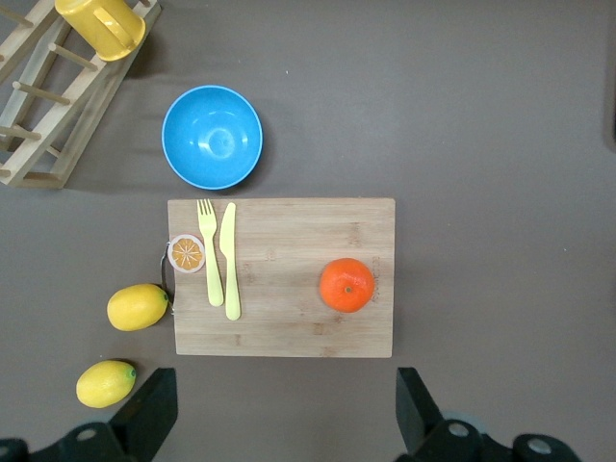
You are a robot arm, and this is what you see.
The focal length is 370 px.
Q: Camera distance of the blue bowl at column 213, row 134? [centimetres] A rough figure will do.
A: 52
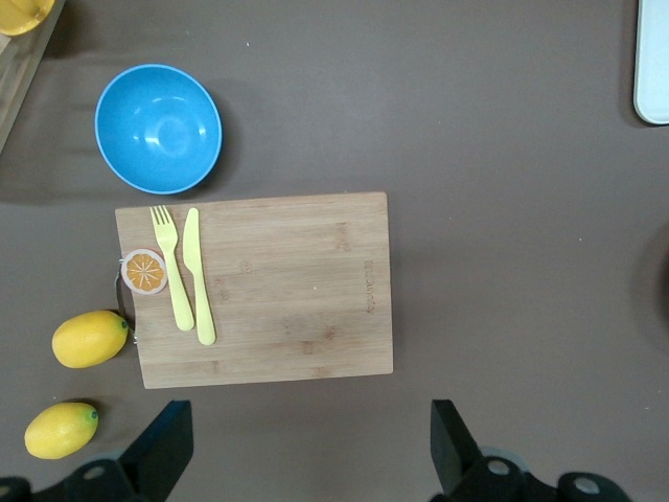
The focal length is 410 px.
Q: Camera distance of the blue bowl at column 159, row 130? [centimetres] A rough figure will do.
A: 47
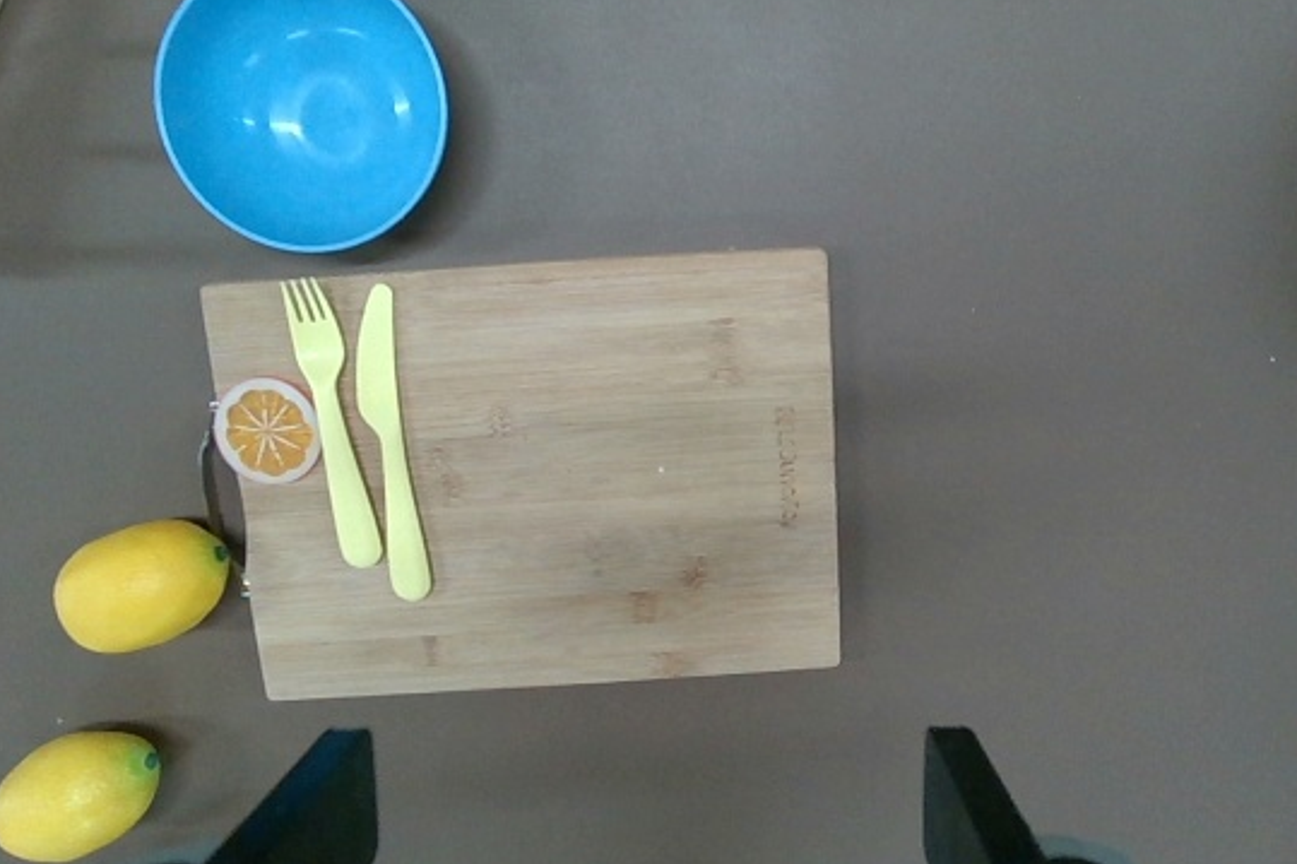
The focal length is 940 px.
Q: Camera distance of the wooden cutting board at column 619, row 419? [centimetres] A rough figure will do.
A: 50
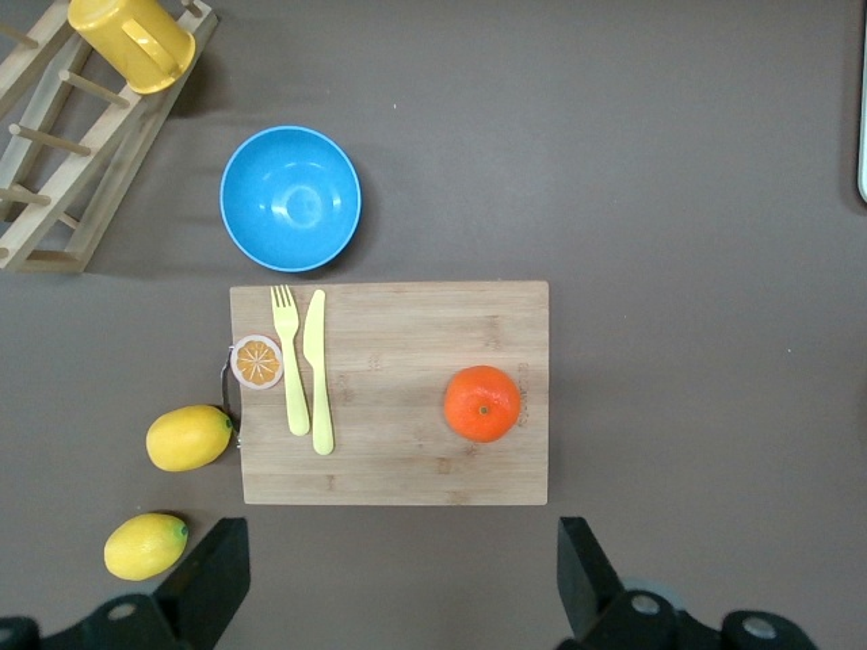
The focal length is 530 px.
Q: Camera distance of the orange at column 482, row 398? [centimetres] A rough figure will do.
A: 49
